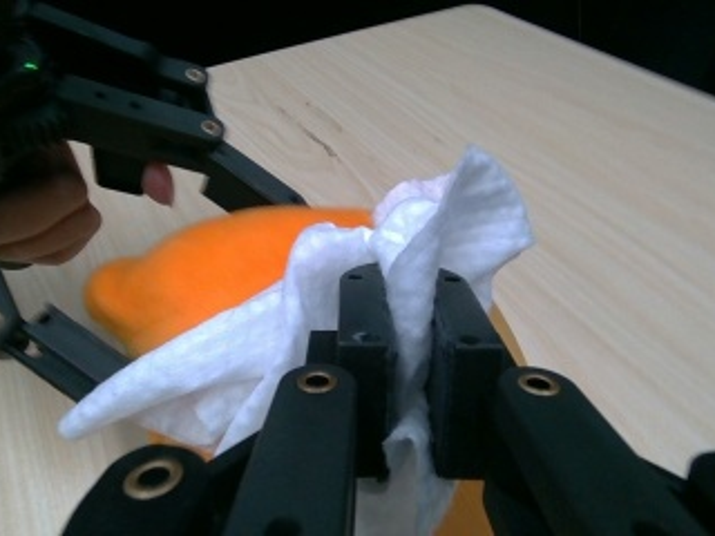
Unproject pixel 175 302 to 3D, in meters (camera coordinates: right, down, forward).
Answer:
(-0.043, 0.008, 0.113)

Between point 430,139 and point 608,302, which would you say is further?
point 430,139

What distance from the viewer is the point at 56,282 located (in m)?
0.275

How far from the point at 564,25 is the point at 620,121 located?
120.1 centimetres

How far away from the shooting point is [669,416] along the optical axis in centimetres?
22.0

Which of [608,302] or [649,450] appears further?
[608,302]

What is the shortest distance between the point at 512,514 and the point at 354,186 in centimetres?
29.0

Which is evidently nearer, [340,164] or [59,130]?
[59,130]

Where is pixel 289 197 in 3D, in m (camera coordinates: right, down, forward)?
(-0.023, -0.024, 0.167)

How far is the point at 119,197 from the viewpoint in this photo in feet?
1.088

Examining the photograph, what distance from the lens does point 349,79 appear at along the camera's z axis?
46.2 cm

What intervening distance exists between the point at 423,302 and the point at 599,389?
0.181 m

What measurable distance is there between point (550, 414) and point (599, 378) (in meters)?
0.198

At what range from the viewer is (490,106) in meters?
0.426

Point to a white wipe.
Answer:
[459, 224]

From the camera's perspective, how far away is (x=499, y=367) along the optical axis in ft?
0.240

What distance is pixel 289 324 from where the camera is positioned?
0.316ft

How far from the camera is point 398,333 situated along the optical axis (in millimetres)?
87
